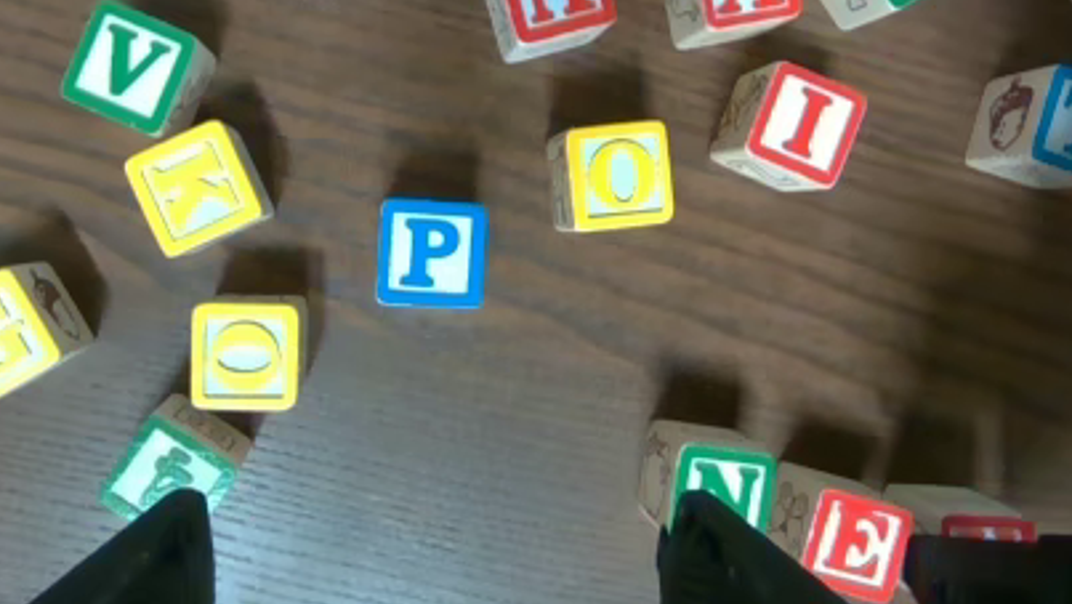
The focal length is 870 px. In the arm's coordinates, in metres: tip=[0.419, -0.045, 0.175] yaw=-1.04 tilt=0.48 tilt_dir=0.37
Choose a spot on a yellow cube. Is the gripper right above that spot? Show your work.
Yellow cube: at (3, 328)
Where the gripper would land: (379, 348)
Offset right in the picture ≈ -0.105 m
Offset up in the picture ≈ 0.008 m
Picture right, in the arm's axes = (cos(yaw), sin(yaw)) = (cos(-1.04), sin(-1.04)) = (0.506, -0.862)
Picture up, in the arm's axes = (-sin(yaw), cos(yaw)) = (0.862, 0.506)
Move = offset right × picture right + offset up × picture up = -0.105 × (0.506, -0.862) + 0.008 × (0.862, 0.506) = (-0.046, 0.095) m
Target = tip + move = (0.419, -0.045) + (-0.046, 0.095) = (0.373, 0.050) m
Length of the move = √((-0.046)² + 0.095²) = 0.106 m
Lined up (within 0.02 m)? 0.106 ≥ 0.02, so no
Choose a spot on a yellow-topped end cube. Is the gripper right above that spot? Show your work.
Yellow-topped end cube: at (246, 336)
Where the gripper would land: (379, 348)
Offset right in the picture ≈ -0.038 m
Offset up in the picture ≈ 0.007 m
Picture right, in the arm's axes = (cos(yaw), sin(yaw)) = (cos(-1.04), sin(-1.04)) = (0.506, -0.862)
Picture up, in the arm's axes = (-sin(yaw), cos(yaw)) = (0.862, 0.506)
Move = offset right × picture right + offset up × picture up = -0.038 × (0.506, -0.862) + 0.007 × (0.862, 0.506) = (-0.013, 0.036) m
Target = tip + move = (0.419, -0.045) + (-0.013, 0.036) = (0.406, -0.009) m
Length of the move = √((-0.013)² + 0.036²) = 0.038 m
Lined up (within 0.02 m)? 0.038 ≥ 0.02, so no
